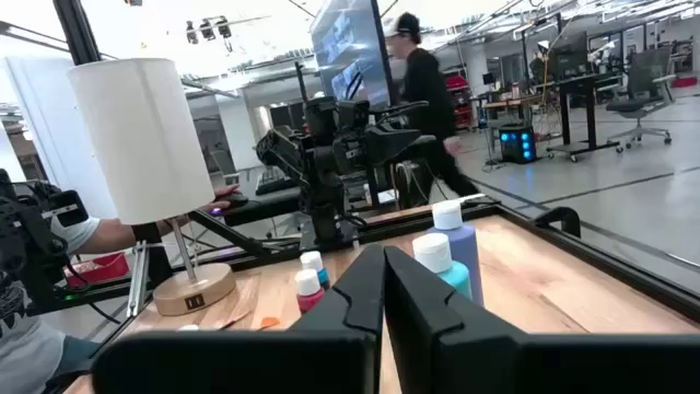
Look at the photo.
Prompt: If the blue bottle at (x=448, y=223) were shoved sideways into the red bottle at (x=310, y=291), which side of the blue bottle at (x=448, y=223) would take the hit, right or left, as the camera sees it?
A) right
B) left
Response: B

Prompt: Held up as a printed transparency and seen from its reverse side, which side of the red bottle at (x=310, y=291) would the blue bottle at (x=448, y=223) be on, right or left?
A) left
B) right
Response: A

